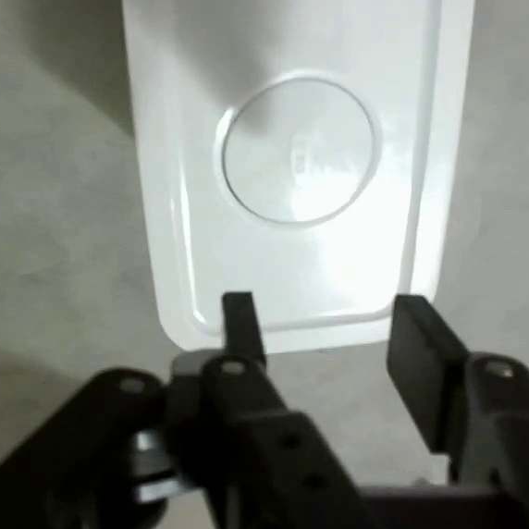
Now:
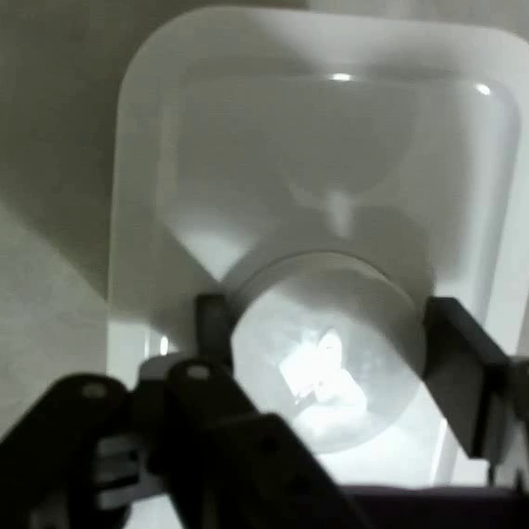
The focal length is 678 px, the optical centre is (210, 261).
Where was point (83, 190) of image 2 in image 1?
[90, 78]
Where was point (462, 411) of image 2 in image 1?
on the gripper
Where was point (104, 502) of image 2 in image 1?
on the gripper
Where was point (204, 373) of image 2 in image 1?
on the gripper
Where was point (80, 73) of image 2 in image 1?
out of view
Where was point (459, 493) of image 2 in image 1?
on the gripper
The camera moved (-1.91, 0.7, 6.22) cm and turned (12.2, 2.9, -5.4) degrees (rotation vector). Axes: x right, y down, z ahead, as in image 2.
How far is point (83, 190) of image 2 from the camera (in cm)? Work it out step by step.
Match in image 1: (90, 78)
Lens distortion: small
With the camera's turn undone = (90, 78) rotated by (-12.2, -2.9, 5.4) degrees = (70, 214)
Disparity in y = 214 - 190 = 24 px
Pixels from centre = 214 - 261 = -47 px
Depth = (focal length · move down - pixels from centre · move ahead) / disparity = (678 · 0.7 - (-47) · 6.22) / 24 = (474.6 - (-292.34)) / 24 = 766.94 / 24 = 32.0 cm
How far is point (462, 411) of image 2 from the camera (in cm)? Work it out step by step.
Match in image 1: it moves with the camera, so can't triangulate
Depth by eye ≈ 14.3 cm
